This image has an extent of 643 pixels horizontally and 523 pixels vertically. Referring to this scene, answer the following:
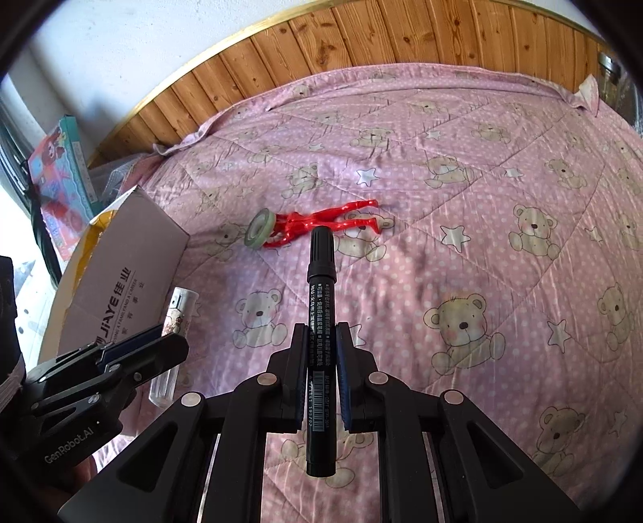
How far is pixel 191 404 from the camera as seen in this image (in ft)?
0.207

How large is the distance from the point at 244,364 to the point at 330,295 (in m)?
0.129

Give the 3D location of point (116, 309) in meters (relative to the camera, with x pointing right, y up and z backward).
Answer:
(-0.236, -0.050, -0.215)

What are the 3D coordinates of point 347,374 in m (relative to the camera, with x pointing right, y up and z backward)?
(0.011, -0.039, -0.083)

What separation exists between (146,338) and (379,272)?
0.186m

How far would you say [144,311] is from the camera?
0.832 feet

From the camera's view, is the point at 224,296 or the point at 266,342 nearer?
the point at 266,342

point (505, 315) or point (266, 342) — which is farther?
point (266, 342)

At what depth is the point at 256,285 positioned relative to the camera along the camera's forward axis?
24.6 cm

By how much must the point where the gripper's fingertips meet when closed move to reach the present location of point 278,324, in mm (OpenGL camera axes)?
(-36, -15, -86)

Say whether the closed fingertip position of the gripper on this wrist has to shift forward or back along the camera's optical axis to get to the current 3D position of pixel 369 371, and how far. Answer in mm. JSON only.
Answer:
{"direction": "back", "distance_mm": 43}

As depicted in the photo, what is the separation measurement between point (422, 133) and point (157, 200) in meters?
0.545

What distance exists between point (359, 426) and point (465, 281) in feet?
0.511

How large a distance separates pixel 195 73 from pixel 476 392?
30.23 inches

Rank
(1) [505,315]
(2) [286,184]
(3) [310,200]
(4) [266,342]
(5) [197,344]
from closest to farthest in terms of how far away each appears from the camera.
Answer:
(1) [505,315]
(4) [266,342]
(5) [197,344]
(3) [310,200]
(2) [286,184]

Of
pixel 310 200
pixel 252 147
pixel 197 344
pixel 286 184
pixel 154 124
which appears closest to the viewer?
pixel 197 344

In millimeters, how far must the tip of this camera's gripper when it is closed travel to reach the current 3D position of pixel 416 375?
83

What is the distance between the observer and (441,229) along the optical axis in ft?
0.673

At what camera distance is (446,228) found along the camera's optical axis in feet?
0.668

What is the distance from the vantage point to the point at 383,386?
7.6 centimetres

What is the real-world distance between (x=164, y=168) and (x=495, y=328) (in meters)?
0.793

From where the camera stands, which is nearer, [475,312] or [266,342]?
[475,312]

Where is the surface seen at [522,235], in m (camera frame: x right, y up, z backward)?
(0.189, 0.029, -0.171)

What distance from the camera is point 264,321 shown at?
0.727 feet

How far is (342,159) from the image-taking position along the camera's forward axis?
0.999 ft

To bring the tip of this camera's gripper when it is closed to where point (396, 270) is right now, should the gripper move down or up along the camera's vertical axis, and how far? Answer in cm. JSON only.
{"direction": "up", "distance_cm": 3.3}

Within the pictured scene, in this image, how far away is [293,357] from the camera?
9.3 centimetres
